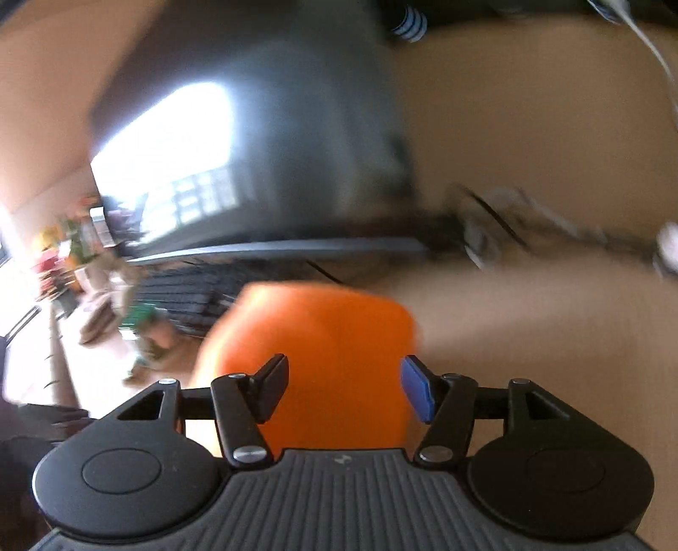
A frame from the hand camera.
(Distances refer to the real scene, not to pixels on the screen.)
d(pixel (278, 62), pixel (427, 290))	12.6 inches.
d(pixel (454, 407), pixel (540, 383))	8.1 inches.
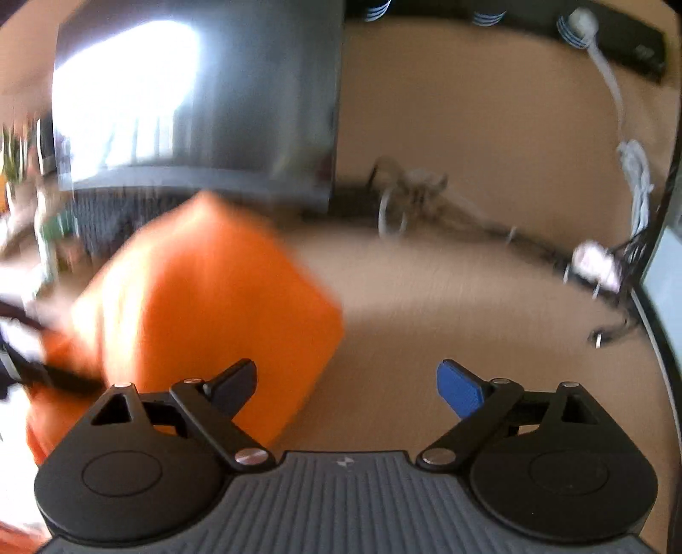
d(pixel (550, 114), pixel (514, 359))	12.8 inches.
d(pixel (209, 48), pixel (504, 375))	17.8 inches.
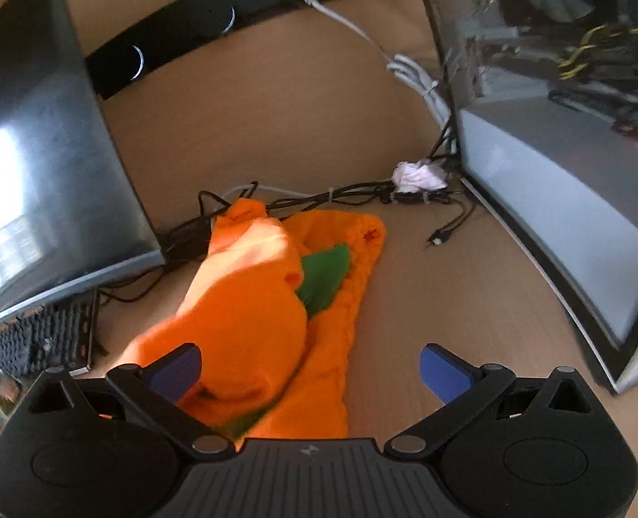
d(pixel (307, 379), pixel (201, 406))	3.0 inches.
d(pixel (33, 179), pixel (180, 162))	9.0 inches.
